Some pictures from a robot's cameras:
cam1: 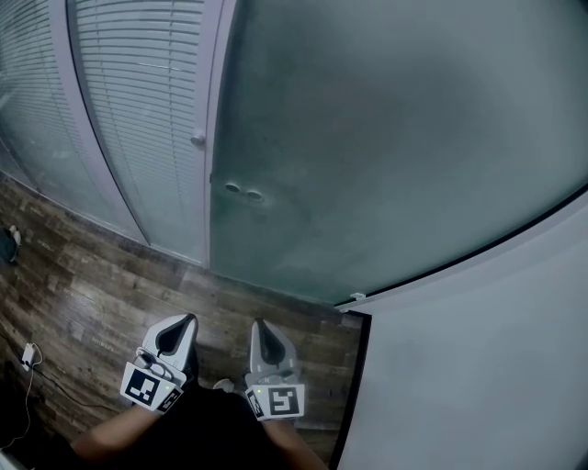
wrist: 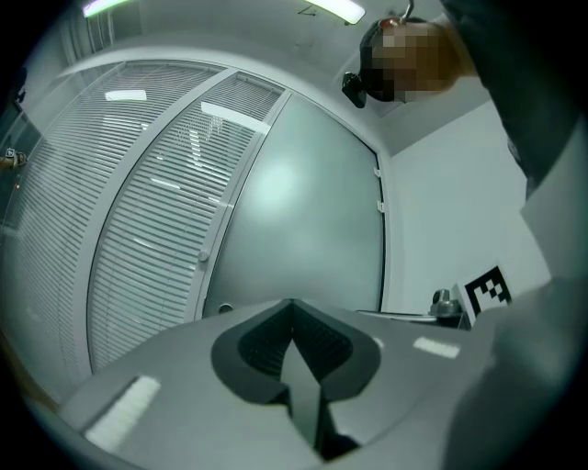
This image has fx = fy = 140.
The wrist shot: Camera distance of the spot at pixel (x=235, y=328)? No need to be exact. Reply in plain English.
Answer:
The camera depth at the spot at pixel (x=235, y=328) is 61mm.
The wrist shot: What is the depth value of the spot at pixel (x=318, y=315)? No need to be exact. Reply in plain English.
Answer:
The spot at pixel (x=318, y=315) sits 79mm from the camera.
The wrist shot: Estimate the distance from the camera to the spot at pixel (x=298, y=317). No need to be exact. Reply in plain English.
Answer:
By my estimate, the spot at pixel (x=298, y=317) is 95mm from the camera.
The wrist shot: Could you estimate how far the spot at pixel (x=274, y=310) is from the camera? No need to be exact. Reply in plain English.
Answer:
The spot at pixel (x=274, y=310) appears at a camera distance of 89mm.
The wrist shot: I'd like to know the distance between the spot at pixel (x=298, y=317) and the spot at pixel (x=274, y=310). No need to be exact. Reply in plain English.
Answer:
The real-world distance between the spot at pixel (x=298, y=317) and the spot at pixel (x=274, y=310) is approximately 20mm.
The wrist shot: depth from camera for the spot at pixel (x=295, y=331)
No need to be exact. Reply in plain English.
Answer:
The camera depth at the spot at pixel (x=295, y=331) is 97mm.
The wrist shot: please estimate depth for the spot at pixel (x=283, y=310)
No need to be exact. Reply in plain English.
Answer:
The estimated depth of the spot at pixel (x=283, y=310) from the camera is 94mm.
